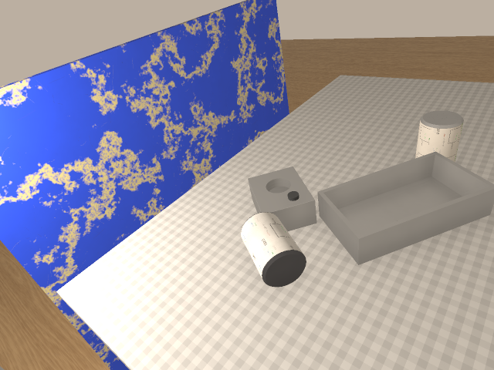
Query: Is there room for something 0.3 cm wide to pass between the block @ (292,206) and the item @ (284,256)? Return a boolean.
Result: true
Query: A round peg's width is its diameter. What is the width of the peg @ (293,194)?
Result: about 2.1 cm
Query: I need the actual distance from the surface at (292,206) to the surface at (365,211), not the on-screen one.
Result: about 14.3 cm
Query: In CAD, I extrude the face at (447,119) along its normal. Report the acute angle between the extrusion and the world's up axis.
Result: about 0 degrees
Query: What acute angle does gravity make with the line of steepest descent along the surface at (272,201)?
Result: about 90 degrees
